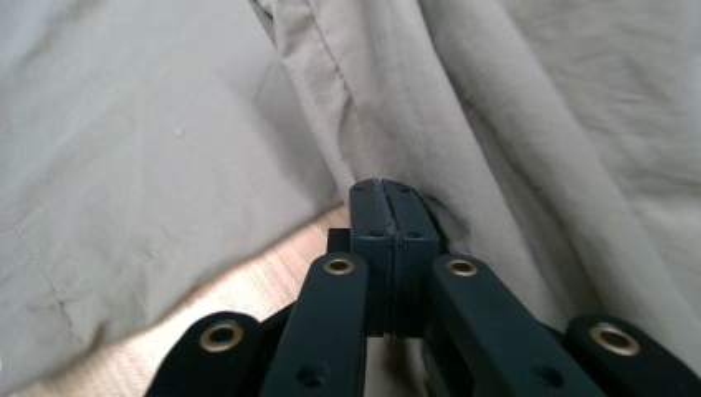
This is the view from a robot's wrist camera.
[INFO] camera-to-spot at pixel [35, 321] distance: 12.9 cm
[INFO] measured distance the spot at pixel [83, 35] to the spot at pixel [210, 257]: 14.9 cm
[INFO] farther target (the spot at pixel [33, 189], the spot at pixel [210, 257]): The spot at pixel [33, 189]
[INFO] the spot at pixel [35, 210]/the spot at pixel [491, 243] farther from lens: The spot at pixel [35, 210]
